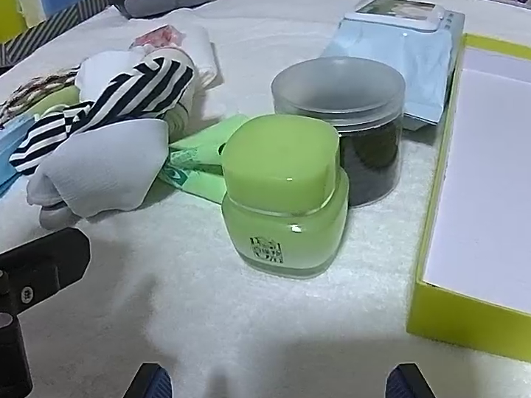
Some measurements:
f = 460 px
To blur out the pale blue wipes packet at (396,38) for privacy, which half of the image can stay sharp, left or right? Left.
Suppose the rounded lid at (285,208) is rotated so it points at the pale blue wipes packet at (396,38). Does it then point left or right in the camera's view? Right.
With y measured downward from the top of the image, whose center has the lower y number, the grey lid at (341,112) or the pale blue wipes packet at (396,38)? The pale blue wipes packet.
